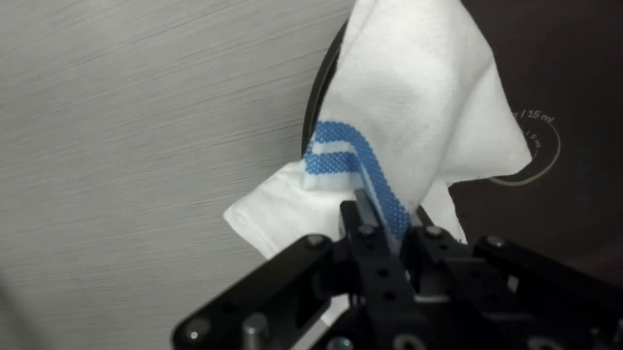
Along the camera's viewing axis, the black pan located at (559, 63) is 25cm out.
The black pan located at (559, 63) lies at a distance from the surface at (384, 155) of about 18cm.
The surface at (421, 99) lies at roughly 14cm from the camera.
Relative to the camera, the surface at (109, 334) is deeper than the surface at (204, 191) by 13cm.
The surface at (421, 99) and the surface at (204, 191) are 27cm apart.
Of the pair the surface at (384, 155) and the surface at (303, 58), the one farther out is the surface at (303, 58).
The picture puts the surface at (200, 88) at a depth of 32cm.
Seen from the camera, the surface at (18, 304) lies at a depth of 52cm.
